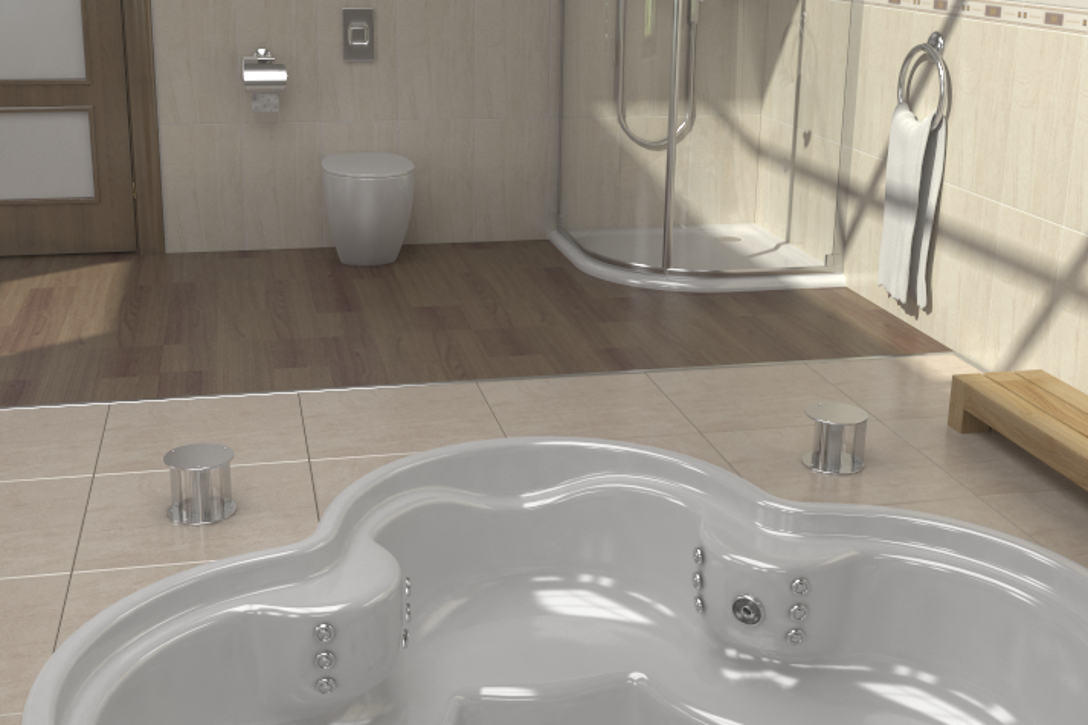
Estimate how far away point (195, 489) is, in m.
2.91
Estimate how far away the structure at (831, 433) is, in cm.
329.3
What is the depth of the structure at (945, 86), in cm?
424.8
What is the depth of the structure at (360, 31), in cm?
519.4
